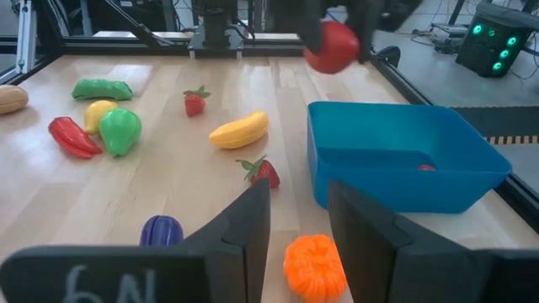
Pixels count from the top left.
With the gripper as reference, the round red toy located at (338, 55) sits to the right.
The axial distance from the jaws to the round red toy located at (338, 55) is 14.3 centimeters.
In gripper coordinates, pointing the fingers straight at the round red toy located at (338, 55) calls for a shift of 4.6 centimeters to the right and 5.1 centimeters up.
